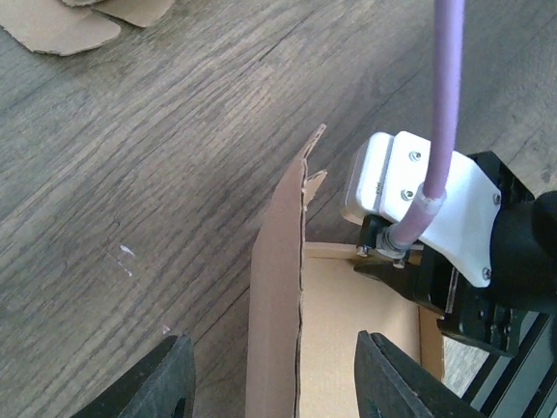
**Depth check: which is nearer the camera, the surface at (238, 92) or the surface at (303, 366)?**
The surface at (303, 366).

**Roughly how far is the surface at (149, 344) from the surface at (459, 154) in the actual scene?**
22.7 centimeters.

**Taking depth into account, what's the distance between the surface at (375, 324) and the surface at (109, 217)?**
21.5 centimeters.

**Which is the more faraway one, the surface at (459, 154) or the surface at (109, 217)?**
The surface at (109, 217).

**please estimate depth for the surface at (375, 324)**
28.7 centimeters.

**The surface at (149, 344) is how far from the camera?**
25.9 centimeters.

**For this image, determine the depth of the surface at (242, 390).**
26.2 centimeters.

